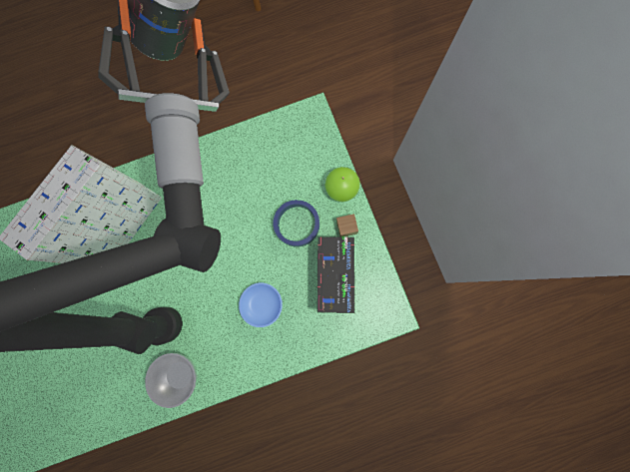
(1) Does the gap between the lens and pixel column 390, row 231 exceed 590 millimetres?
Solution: yes
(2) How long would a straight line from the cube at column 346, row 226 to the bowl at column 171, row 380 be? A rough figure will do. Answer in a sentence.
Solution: It's about 456 millimetres.
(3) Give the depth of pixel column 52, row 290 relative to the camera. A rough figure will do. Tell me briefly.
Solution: 287 millimetres, roughly.
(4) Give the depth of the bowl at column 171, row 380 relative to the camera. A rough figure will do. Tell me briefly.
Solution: Looks like 622 millimetres.
